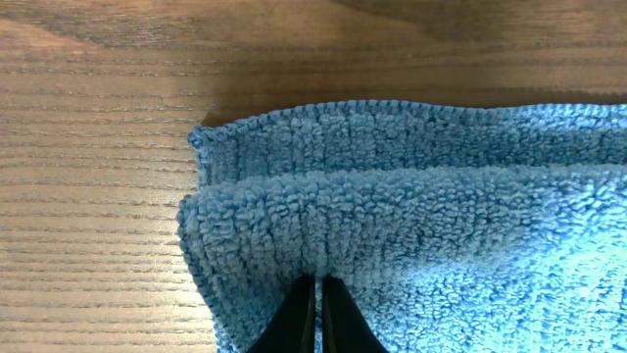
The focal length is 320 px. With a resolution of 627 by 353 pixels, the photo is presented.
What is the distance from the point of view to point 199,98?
0.083 meters

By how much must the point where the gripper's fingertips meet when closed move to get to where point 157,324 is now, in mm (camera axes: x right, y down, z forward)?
(-50, 13, 5)

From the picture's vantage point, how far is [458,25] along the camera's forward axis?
0.262 feet

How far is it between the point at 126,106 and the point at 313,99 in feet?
0.160

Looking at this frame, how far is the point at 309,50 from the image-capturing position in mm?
80

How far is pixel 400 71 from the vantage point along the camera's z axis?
0.082 metres

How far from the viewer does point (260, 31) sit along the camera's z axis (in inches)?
3.10

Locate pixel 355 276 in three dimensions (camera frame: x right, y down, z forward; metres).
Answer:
(0.011, 0.028, 0.090)

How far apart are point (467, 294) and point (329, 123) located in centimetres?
6.5

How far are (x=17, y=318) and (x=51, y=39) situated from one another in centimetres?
8.6

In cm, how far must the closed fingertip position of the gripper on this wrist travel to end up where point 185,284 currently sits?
3.9

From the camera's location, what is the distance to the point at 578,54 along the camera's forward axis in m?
0.082

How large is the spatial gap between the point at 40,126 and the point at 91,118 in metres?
0.014

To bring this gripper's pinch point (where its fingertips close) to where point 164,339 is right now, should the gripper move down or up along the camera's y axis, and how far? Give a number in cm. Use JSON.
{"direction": "down", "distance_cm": 1.9}

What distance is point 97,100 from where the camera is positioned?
82 millimetres

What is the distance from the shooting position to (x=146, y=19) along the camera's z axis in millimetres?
77

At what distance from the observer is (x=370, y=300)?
0.094 m

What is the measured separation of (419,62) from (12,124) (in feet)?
0.355

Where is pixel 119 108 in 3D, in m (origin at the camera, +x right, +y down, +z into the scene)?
(-0.052, -0.018, 0.083)

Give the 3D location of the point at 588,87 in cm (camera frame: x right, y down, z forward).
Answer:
(7.3, -2.4, 8.4)

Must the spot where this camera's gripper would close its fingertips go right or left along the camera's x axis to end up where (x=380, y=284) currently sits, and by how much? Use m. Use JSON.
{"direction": "right", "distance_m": 0.019}
